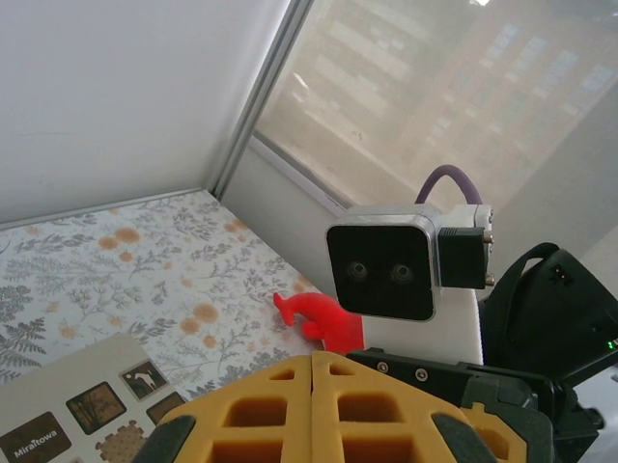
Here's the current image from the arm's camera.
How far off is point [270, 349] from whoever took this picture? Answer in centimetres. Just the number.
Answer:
61.9
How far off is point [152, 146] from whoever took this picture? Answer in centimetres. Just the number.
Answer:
73.7
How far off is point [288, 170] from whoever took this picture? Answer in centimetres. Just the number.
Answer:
92.2
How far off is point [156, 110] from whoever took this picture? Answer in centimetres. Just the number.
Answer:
68.9
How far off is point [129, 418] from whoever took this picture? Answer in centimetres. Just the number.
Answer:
35.7
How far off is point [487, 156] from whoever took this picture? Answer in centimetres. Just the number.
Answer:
74.0
